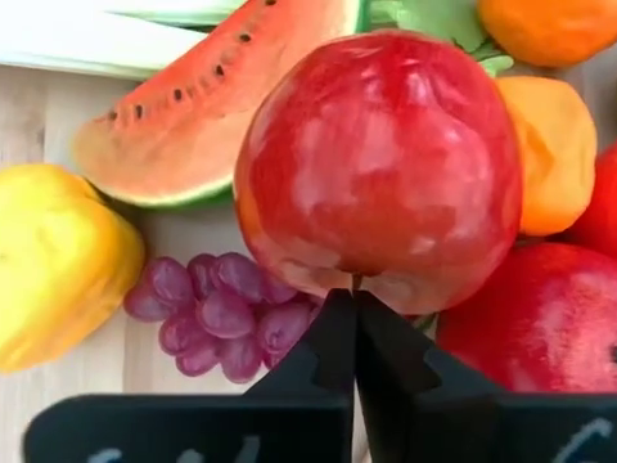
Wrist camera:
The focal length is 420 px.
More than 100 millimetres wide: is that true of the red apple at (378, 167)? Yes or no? no
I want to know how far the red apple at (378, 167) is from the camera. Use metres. 0.088
